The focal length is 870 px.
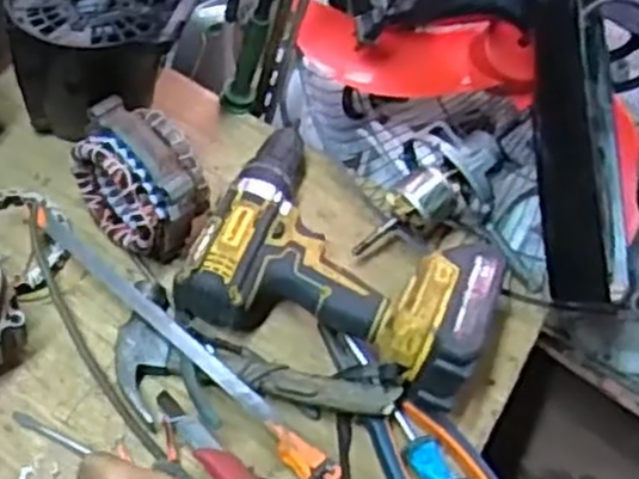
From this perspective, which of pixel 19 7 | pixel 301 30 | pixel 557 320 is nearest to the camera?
pixel 19 7

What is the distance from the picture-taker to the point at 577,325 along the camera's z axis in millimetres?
914

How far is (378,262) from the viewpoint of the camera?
28.97 inches

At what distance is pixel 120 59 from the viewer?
66.9cm

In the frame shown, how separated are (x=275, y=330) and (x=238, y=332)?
0.102 feet

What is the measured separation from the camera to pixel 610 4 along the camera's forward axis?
0.756 m

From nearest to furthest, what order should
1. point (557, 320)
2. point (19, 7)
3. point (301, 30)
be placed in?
point (19, 7) < point (301, 30) < point (557, 320)

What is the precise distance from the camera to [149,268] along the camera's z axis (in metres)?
0.686

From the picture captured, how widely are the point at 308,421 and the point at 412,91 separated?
31.8cm

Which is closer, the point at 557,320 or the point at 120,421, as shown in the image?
the point at 120,421

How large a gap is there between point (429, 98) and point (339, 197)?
130 millimetres

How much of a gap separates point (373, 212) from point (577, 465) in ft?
1.190

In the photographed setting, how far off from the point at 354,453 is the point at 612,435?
35.8cm

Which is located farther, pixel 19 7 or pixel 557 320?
pixel 557 320

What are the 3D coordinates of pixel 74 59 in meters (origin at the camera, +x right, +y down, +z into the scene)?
(-0.192, -0.143, 0.664)

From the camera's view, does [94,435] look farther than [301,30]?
No

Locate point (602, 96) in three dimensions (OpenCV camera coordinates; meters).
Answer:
(0.214, -0.112, 0.749)

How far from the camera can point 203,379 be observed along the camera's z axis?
0.618 meters

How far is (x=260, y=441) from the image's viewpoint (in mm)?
636

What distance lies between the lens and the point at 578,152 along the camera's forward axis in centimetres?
66.0

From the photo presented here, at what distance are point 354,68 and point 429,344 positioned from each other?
0.258 m

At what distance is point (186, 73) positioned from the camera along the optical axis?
80.4 centimetres

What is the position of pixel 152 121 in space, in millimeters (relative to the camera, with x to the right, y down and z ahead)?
(-124, -88, 637)
